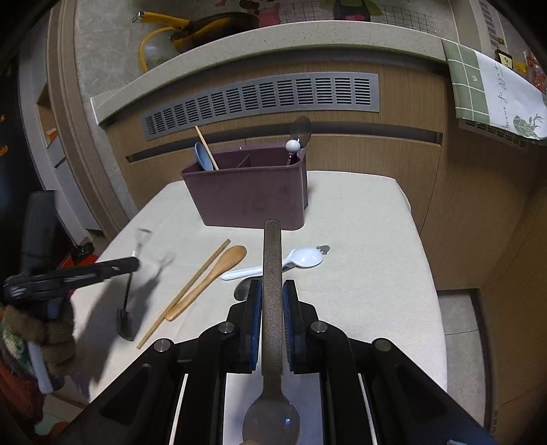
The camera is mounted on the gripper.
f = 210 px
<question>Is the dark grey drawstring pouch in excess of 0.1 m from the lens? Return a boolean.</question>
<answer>Not found</answer>
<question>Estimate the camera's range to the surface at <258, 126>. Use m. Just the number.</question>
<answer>0.417</answer>
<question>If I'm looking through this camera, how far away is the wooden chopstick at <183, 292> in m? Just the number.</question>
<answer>0.253</answer>
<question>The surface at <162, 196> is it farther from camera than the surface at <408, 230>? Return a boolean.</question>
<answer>True</answer>
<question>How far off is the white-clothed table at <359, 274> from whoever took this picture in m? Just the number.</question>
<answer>0.234</answer>
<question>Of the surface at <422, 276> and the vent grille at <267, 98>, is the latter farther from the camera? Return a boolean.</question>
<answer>True</answer>
